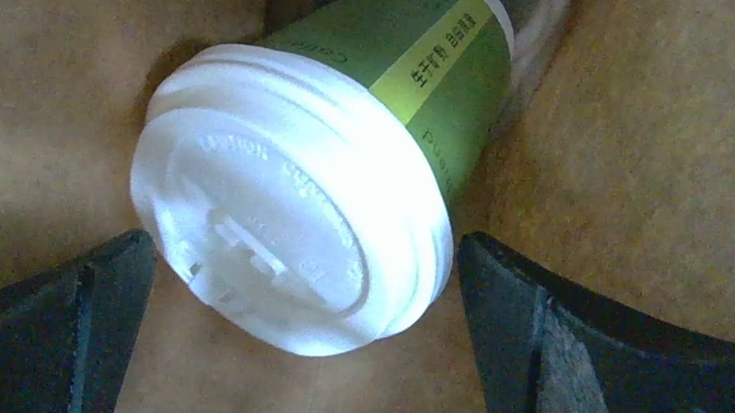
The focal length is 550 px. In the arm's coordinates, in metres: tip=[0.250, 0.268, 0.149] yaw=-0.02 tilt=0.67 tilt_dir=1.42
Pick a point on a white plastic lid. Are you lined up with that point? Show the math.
White plastic lid: pixel (287, 196)
Going straight down, the gripper lands at: (301, 239)
Offset right in the picture: about -0.005 m
Offset up in the picture: about 0.019 m
Picture right, in the arm's axes = (cos(yaw), sin(yaw)) = (cos(-0.02), sin(-0.02)) = (1.000, -0.020)
Picture up, in the arm's axes = (-sin(yaw), cos(yaw)) = (0.020, 1.000)
Move = offset right * picture right + offset up * picture up = -0.005 * (1.000, -0.020) + 0.019 * (0.020, 1.000) = (-0.005, 0.019) m
Goal = tip + move = (0.250, 0.268) + (-0.005, 0.019) = (0.245, 0.287) m
Length of the move = sqrt((-0.005)^2 + 0.019^2) = 0.01965 m
Lined up (within 0.02 m)? 0.01965 < 0.02, so yes
